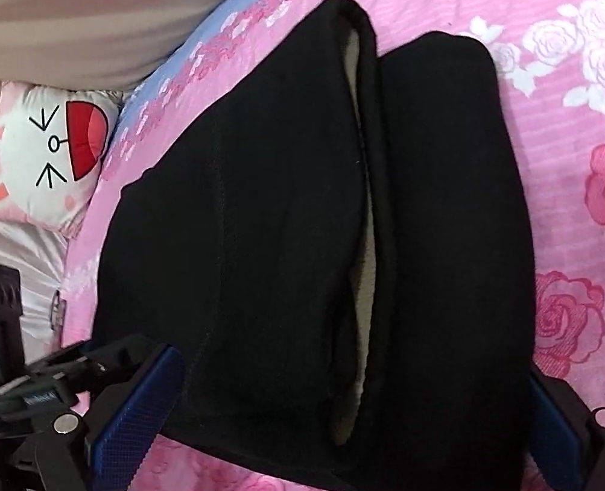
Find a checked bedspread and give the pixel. I can't find the checked bedspread in this picture.
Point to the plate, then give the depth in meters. This image doesn't seem to have a plate in it.
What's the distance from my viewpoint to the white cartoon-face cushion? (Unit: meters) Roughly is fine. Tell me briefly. Looks like 0.69 metres.
